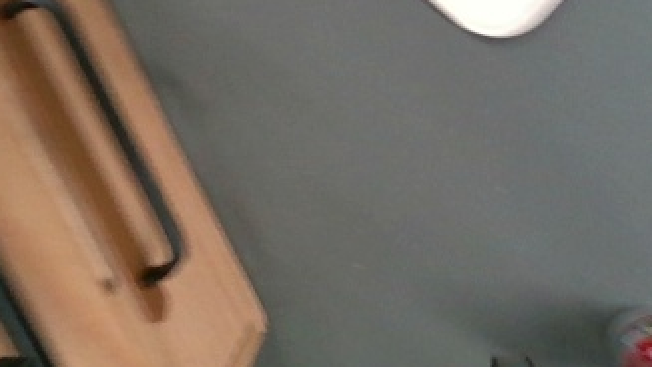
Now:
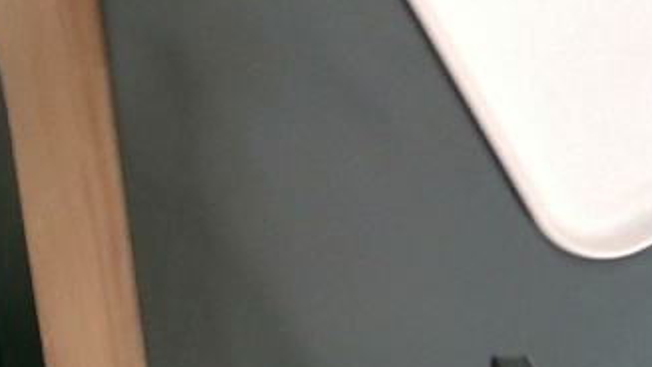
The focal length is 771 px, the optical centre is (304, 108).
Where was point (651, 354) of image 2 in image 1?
[582, 93]
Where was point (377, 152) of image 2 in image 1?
[331, 18]
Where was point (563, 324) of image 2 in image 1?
[510, 94]
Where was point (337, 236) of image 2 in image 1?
[326, 90]
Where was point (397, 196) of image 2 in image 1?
[357, 45]
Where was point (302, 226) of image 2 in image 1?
[298, 92]
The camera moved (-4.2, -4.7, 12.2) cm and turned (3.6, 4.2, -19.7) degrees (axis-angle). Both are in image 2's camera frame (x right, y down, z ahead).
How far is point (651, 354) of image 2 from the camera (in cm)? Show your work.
Same point in image 1: (582, 93)
Lens distortion: small
With the camera's turn undone = (582, 93) rotated by (-3.6, -4.2, 19.7) degrees = (503, 224)
Parallax in x = 503 - 651 = -148 px
Pixels from centre = 503 - 304 = 199 px
Depth = (focal length * move right - pixels from centre * move ahead) / parallax = (771 * (-4.2) - 199 * 12.2) / (-148) = (-3238.2 - 2427.8) / (-148) = -5666 / (-148) = 38.3 cm
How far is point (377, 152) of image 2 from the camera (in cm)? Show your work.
Same point in image 1: (331, 18)
Lens distortion: small
With the camera's turn undone = (331, 18) rotated by (-3.6, -4.2, 19.7) degrees = (296, 71)
Parallax in x = 296 - 377 = -81 px
Pixels from centre = 296 - 304 = -8 px
Depth = (focal length * move right - pixels from centre * move ahead) / parallax = (771 * (-4.2) - (-8) * 12.2) / (-81) = (-3238.2 - (-97.6)) / (-81) = -3140.6 / (-81) = 38.8 cm
